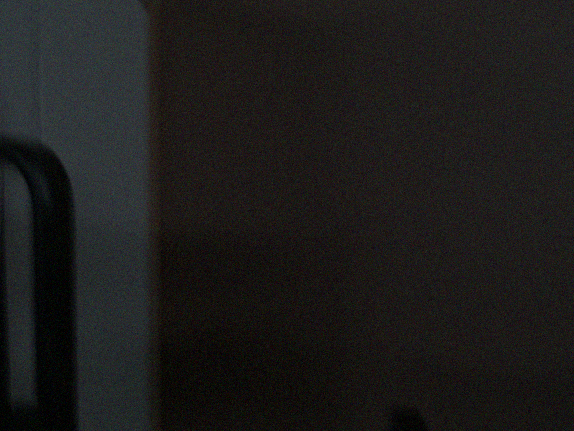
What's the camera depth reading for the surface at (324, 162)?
30.9 centimetres.
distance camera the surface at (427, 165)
29.9 centimetres.
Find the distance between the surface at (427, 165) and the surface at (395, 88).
4.2 centimetres.
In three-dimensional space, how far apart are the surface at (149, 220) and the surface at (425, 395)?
17.4 centimetres.
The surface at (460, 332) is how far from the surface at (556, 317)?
4.6 centimetres.
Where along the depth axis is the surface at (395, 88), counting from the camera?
29.9 centimetres.
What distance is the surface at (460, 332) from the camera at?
30.3 centimetres.
